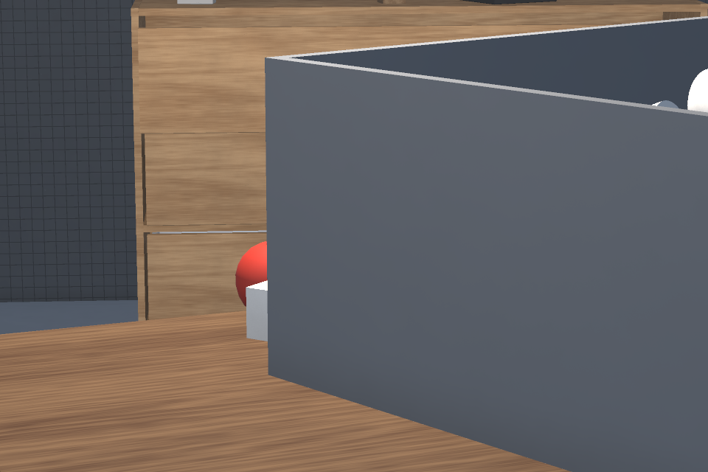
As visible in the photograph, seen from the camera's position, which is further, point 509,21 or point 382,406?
point 509,21

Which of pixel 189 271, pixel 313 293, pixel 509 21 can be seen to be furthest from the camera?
pixel 509 21

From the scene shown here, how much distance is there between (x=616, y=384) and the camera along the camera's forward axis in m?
1.154

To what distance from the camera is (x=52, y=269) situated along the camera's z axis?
15.135ft

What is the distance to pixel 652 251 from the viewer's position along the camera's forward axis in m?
1.121

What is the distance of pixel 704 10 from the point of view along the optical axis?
9.730ft

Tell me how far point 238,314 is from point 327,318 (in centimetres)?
24.3

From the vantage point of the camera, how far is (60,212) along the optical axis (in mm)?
4589

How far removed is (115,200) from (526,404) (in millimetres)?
3444

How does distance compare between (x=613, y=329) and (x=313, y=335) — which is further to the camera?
(x=313, y=335)

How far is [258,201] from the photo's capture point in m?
2.967

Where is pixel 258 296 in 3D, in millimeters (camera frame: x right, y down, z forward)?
(-70, 44, 1493)

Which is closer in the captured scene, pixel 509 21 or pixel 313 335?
pixel 313 335

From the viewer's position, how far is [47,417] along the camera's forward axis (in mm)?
1304

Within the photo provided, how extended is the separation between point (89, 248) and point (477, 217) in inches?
135.92

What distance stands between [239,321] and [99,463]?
1.187 ft

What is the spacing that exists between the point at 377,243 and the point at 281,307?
0.379 ft

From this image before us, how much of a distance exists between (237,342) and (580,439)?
38.1 cm

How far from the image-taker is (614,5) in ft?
9.699

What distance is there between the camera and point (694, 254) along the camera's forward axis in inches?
43.23

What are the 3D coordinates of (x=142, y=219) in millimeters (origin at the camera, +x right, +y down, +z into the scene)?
(-309, -24, 2973)

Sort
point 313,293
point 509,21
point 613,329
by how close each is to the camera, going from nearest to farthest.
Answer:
point 613,329 → point 313,293 → point 509,21

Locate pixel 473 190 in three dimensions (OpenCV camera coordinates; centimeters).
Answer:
(7.2, -2.7, 122.3)
